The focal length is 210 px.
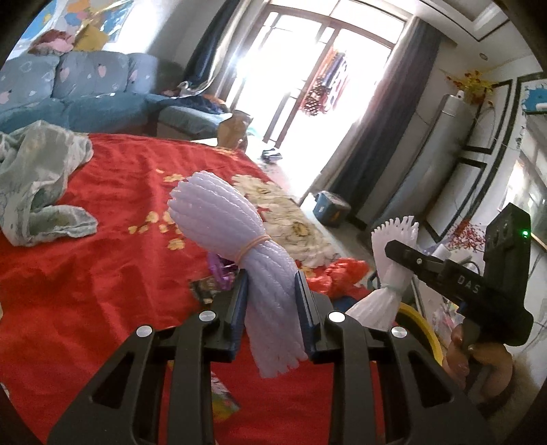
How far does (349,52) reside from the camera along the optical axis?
1.910 meters

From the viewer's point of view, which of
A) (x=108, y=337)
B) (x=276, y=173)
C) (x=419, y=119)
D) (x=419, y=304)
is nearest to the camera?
(x=108, y=337)

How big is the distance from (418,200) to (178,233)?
193.0 cm

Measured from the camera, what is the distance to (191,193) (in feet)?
0.416

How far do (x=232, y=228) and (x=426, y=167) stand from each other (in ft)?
6.288

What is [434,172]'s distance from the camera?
4.571 ft

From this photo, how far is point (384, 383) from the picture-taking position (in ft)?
0.164

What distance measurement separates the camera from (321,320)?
79 millimetres

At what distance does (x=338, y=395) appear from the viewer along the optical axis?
43mm

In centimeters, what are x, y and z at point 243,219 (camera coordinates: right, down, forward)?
(-1.7, -0.3, 12.6)

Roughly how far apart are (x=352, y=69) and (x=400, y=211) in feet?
6.427

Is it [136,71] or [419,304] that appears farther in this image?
[136,71]

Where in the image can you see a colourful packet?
[224,404]

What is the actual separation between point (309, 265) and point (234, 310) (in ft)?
0.886

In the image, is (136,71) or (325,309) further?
(136,71)

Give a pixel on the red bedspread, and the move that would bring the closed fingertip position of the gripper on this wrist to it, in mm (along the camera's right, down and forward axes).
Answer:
(103, 274), offset (-174, 16, 29)

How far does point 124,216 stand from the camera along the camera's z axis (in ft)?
0.773

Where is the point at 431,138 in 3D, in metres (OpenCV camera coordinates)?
(1.386, -0.752, 1.331)

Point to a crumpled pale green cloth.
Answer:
[38,185]

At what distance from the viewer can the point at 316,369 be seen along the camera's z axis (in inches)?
7.27
